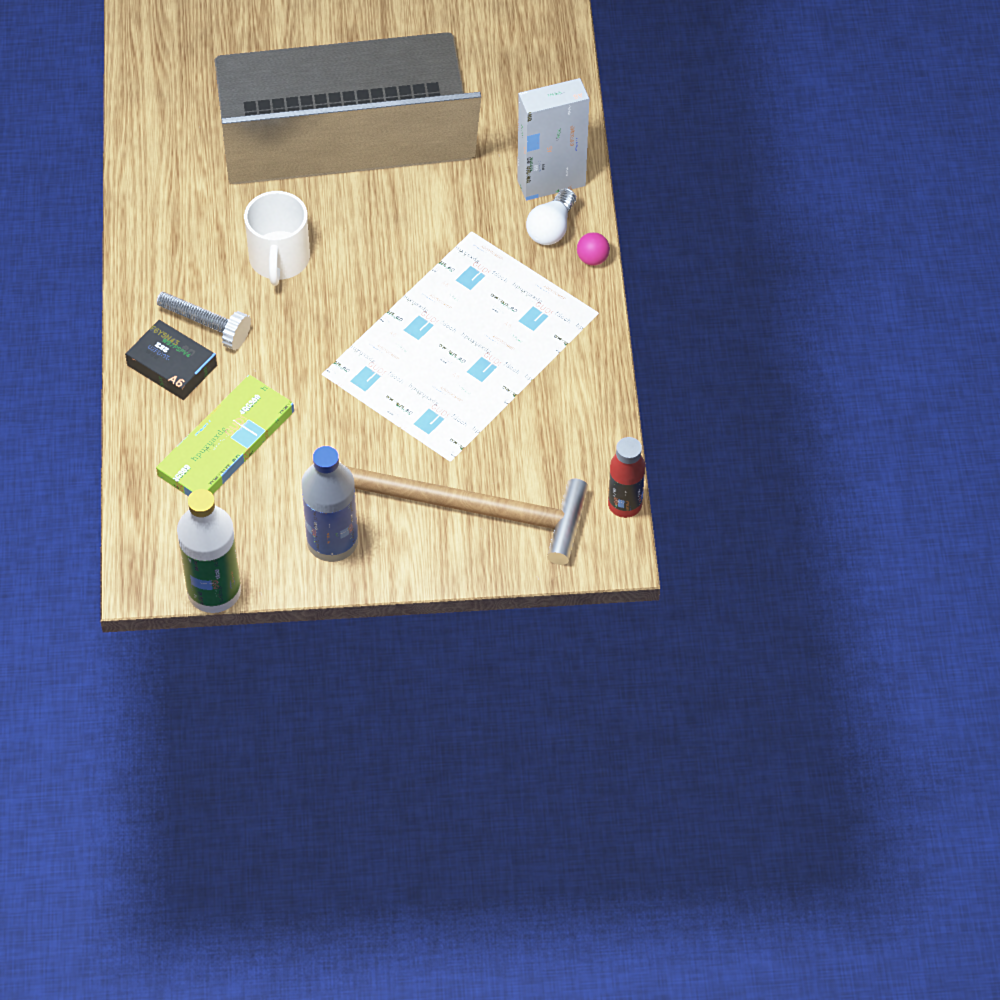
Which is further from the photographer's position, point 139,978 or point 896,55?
point 896,55

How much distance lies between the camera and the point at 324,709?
4353 millimetres

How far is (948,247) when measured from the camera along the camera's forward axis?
4844 mm

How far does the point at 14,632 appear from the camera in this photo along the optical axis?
174.21 inches

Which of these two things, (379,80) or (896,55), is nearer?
(379,80)

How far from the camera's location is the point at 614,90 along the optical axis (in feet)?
16.511

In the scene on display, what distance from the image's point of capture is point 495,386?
144.82 inches

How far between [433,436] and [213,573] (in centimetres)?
37.0

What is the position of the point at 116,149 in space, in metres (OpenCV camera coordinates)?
(-0.510, -0.466, 3.892)

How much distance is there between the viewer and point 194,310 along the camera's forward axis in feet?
12.149

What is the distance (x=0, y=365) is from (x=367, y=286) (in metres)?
1.131

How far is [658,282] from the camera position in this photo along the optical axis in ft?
15.752

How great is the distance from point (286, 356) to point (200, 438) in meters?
0.173

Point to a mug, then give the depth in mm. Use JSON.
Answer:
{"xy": [277, 235], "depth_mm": 3807}

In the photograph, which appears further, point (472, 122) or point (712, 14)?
point (712, 14)

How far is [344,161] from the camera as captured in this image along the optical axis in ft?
12.574

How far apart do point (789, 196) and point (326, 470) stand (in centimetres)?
172.1

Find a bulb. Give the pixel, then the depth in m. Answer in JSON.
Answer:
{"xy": [551, 218], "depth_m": 3.765}

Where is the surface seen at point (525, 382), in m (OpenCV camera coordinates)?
(0.032, -0.148, 3.682)
